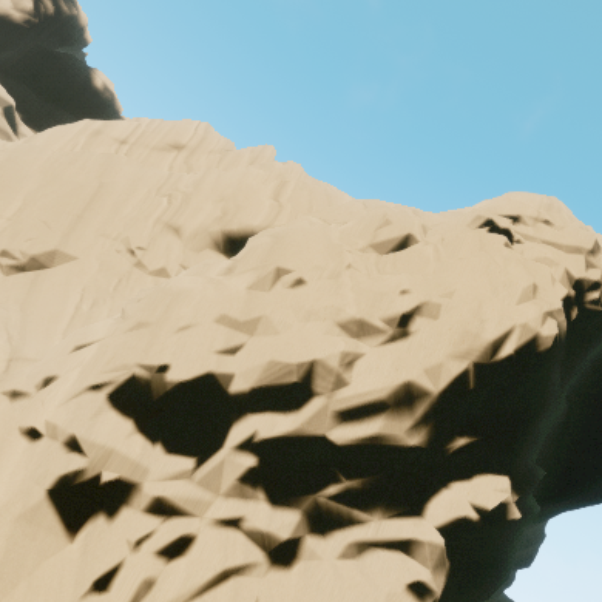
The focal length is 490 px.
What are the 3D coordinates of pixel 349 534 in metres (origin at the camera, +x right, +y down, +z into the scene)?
(1.22, 5.33, 12.23)

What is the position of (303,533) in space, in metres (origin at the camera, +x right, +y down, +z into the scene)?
(0.16, 5.30, 12.41)

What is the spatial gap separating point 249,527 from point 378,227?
919cm

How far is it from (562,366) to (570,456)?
15.1 feet

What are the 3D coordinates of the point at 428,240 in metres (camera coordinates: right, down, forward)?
(4.27, -2.05, 15.94)

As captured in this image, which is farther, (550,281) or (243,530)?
(550,281)

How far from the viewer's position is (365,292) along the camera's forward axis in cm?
1353

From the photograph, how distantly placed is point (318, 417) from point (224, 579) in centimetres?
385

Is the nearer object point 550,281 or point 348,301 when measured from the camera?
point 348,301

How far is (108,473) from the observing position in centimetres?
1254

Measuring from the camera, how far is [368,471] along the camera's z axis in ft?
40.5

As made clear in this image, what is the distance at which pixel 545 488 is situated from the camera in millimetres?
16940

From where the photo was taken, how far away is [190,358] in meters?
12.9

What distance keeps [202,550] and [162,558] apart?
2.82 ft

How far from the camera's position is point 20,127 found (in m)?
70.3

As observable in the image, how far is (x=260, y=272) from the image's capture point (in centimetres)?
1433

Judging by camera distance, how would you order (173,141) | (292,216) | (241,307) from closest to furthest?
(241,307)
(292,216)
(173,141)

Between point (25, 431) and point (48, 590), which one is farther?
point (25, 431)

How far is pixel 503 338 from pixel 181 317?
8369 mm

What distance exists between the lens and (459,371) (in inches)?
480

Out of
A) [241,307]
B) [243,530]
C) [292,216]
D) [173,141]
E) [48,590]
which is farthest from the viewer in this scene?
[173,141]

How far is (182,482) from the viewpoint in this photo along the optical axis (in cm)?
1266

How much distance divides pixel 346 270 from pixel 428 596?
8.03 m
